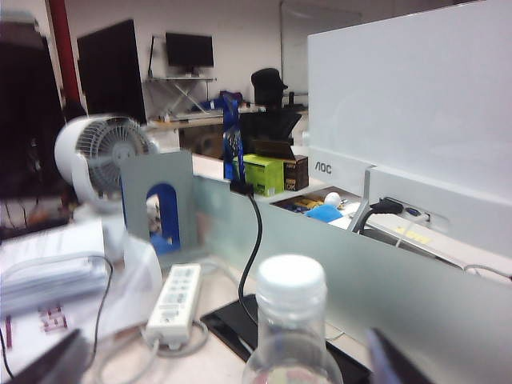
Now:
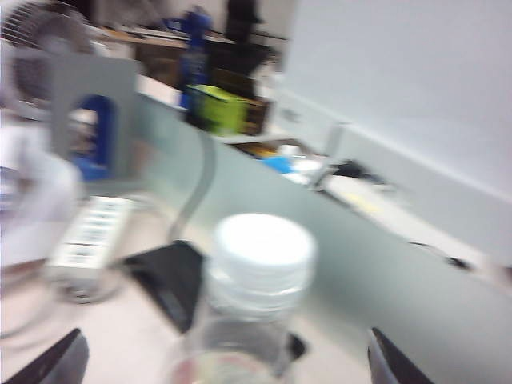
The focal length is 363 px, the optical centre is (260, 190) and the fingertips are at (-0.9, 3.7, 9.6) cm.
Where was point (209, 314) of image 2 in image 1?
[267, 334]
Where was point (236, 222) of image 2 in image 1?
[271, 262]
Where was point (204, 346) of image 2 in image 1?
[269, 363]
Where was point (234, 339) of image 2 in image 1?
[290, 355]
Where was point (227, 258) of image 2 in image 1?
[264, 283]
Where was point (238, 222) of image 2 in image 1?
[272, 261]
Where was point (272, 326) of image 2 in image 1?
[310, 334]
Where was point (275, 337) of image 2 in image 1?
[316, 344]
